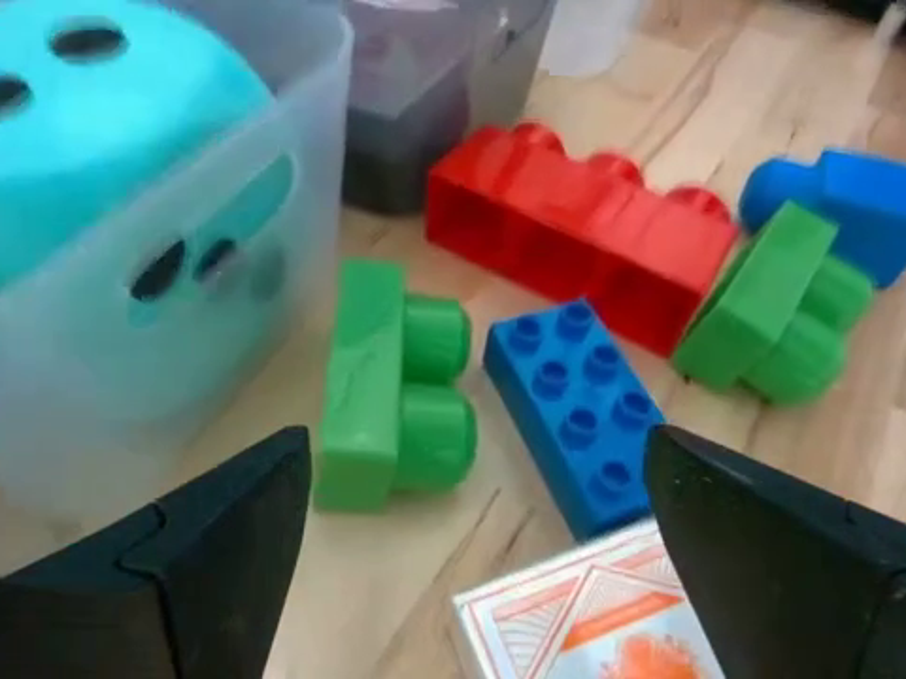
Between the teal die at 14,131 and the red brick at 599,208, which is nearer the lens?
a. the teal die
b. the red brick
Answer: a
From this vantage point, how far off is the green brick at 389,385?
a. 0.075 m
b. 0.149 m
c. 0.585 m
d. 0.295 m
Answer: b
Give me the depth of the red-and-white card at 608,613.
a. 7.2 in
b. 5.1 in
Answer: b
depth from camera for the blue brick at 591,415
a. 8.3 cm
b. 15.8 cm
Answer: b
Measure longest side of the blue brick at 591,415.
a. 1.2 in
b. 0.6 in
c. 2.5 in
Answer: c
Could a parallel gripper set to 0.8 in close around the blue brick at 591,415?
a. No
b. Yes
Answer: a
